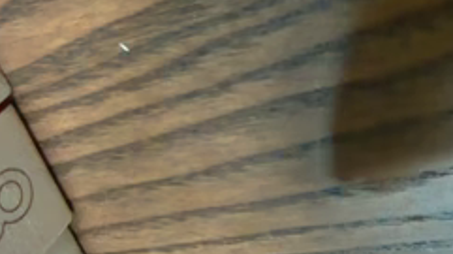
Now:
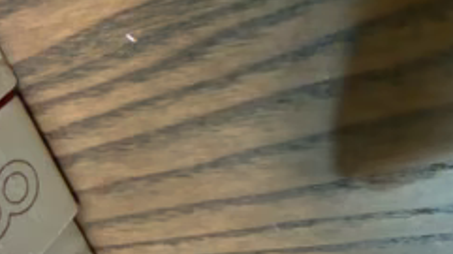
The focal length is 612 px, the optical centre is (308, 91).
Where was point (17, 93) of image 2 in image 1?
[11, 101]
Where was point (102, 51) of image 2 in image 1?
[95, 60]
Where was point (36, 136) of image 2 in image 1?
[30, 144]
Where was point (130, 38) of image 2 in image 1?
[123, 47]
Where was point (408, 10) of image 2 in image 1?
[398, 20]
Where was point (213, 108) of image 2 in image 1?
[206, 116]
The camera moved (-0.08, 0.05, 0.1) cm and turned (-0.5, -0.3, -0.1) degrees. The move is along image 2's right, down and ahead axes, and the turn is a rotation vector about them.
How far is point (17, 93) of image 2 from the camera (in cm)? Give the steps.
Same point in image 1: (11, 101)
Lens distortion: small
Corrected for the turn = (11, 101) rotated by (0.5, 0.3, 0.1) degrees = (15, 95)
Parallax in x = 15 − 17 = -2 px, too small to triangulate
Depth by eye ≈ 12.3 cm
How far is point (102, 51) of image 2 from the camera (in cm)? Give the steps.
Same point in image 1: (95, 60)
Lens distortion: small
Corrected for the turn = (95, 60) rotated by (0.5, 0.3, 0.1) degrees = (99, 54)
Parallax in x = 99 − 102 = -3 px, too small to triangulate
Depth by eye ≈ 11.0 cm
